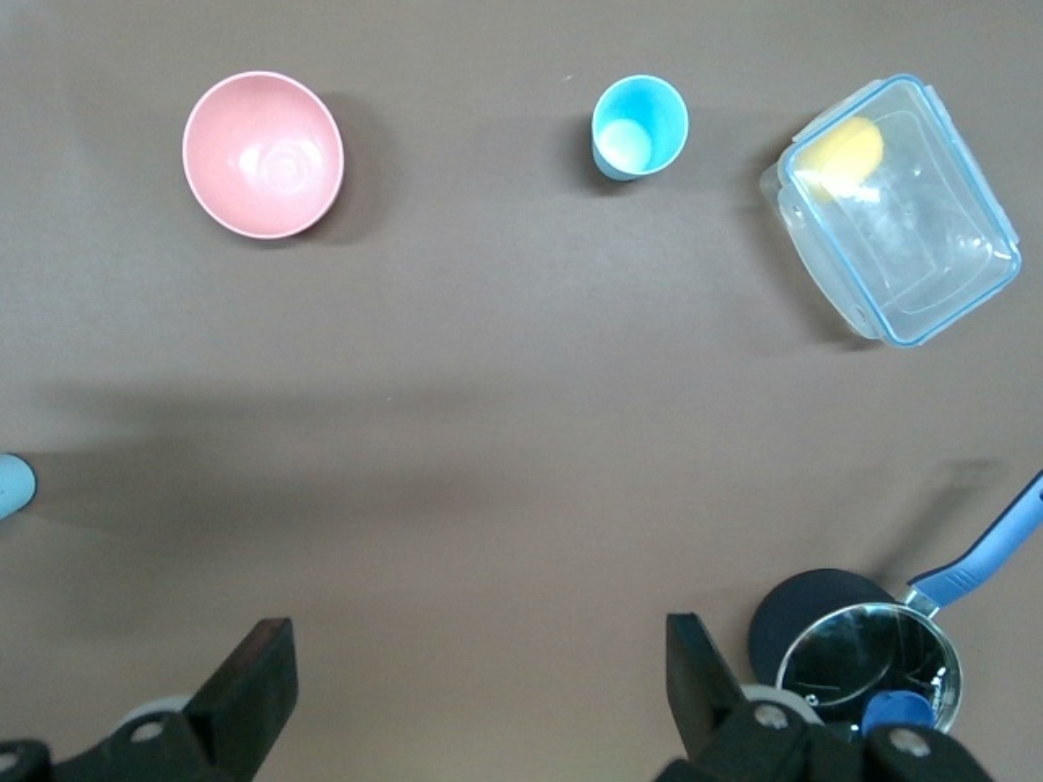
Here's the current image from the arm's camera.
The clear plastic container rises 76 millimeters from the table.
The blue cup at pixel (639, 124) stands 65 millimeters high.
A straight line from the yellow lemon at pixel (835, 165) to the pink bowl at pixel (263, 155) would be 494 millimeters long.
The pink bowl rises 44 millimeters from the table.
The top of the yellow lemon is 71 millimeters above the table.
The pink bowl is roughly 132 millimeters across.
